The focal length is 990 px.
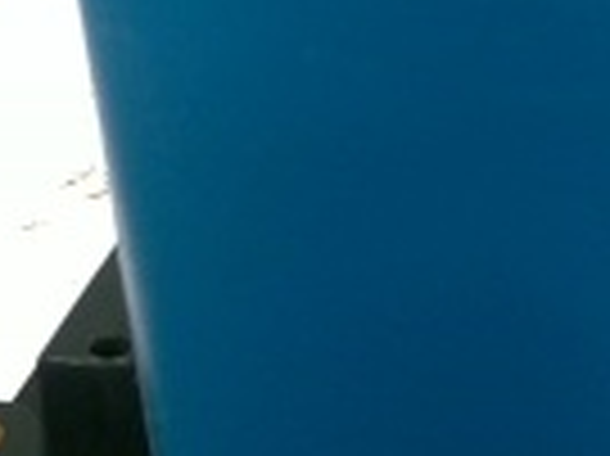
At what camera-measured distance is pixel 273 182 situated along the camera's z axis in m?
0.049

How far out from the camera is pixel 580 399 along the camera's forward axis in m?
0.052

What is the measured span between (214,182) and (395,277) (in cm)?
1.0

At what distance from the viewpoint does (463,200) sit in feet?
0.157

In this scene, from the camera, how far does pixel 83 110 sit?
323 mm

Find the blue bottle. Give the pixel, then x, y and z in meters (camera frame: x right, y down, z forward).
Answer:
(594, 187), at (0.014, -0.002, 0.046)

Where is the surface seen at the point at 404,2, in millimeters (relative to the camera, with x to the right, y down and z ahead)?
(5, -10, 44)

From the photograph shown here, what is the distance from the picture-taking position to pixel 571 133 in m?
0.045

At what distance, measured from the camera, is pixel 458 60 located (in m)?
0.045

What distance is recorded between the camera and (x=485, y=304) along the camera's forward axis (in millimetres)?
50

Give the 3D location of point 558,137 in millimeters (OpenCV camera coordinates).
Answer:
(12, -4, 46)

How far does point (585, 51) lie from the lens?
44 millimetres

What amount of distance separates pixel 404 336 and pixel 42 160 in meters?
0.256

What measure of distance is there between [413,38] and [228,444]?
0.088 ft
